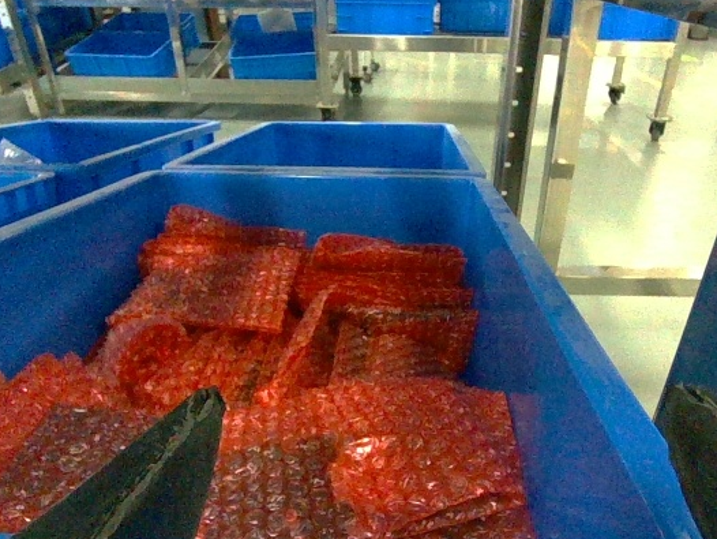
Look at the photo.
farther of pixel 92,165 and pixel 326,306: pixel 92,165
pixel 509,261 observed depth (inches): 13.4
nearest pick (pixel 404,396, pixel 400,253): pixel 404,396
